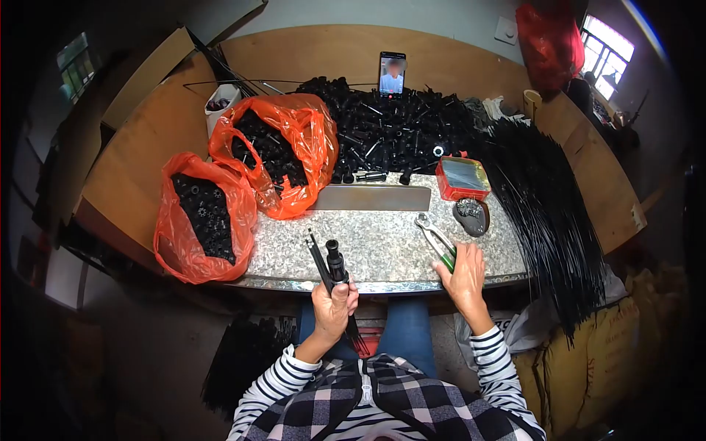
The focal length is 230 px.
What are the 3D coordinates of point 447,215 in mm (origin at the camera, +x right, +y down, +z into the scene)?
(204, -15, 476)

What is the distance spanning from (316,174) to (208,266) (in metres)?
0.274

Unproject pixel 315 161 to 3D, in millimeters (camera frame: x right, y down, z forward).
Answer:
(-76, -115, 411)

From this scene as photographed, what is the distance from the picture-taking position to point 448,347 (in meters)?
0.988

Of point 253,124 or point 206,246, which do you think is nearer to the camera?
point 206,246

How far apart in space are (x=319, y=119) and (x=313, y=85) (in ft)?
0.760

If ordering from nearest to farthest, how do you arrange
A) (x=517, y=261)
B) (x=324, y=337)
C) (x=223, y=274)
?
(x=324, y=337) → (x=223, y=274) → (x=517, y=261)

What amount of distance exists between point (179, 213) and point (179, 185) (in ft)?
0.340

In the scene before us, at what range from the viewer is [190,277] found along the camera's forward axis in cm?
33.5

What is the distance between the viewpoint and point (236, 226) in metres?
0.376

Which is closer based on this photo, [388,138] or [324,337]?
[324,337]

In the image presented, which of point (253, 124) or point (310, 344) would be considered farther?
point (253, 124)

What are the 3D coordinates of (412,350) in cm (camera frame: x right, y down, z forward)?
(14.1, 32.0, 48.8)

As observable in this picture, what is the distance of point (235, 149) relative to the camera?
1.431ft

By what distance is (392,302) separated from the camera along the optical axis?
23.93 inches

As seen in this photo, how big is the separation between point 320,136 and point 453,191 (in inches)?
12.21

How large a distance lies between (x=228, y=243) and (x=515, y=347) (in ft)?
3.184

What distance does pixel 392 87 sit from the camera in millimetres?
579

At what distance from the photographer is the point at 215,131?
1.239 ft

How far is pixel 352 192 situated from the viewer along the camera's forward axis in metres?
0.459

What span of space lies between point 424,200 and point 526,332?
0.830 m

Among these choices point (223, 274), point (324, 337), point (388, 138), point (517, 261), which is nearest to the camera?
point (324, 337)

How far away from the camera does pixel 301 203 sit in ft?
1.369
